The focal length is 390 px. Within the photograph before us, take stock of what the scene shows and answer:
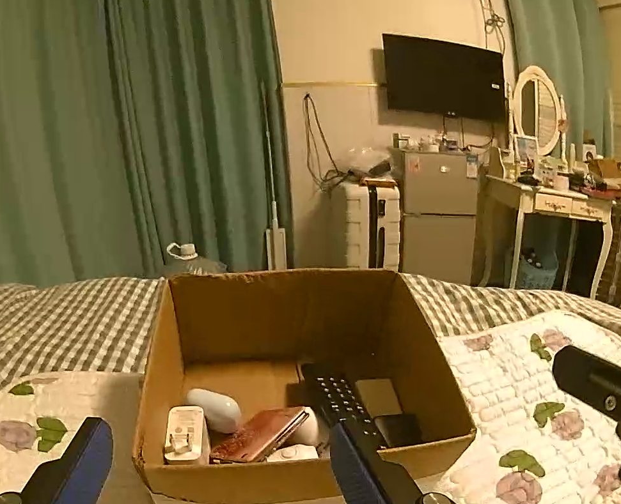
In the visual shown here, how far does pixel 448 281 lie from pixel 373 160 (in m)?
0.71

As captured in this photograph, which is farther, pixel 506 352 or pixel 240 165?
pixel 240 165

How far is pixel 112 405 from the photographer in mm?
318

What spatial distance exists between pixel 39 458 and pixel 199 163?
6.645 feet

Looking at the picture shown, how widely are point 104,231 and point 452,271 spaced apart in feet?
5.72

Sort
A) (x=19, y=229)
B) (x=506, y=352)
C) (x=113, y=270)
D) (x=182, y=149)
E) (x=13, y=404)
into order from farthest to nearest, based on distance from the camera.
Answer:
(x=182, y=149)
(x=113, y=270)
(x=19, y=229)
(x=506, y=352)
(x=13, y=404)

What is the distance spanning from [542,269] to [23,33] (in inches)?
102.68

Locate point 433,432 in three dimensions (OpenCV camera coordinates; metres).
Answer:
(0.102, 0.132, 0.274)

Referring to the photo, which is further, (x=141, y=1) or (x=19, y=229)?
(x=141, y=1)

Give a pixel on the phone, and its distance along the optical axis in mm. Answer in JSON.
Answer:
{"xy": [258, 434], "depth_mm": 273}

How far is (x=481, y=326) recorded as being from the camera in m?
0.47

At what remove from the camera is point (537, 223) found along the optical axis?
6.828 feet

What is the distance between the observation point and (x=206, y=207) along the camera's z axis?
2.19 metres

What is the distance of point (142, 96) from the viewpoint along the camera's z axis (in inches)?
77.53

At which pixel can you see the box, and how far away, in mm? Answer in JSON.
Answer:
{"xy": [301, 476], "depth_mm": 198}

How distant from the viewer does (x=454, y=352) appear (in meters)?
0.42

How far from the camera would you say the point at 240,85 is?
6.667 feet

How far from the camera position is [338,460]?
3.94 inches

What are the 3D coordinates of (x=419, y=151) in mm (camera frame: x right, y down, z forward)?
(523, -479, 1763)
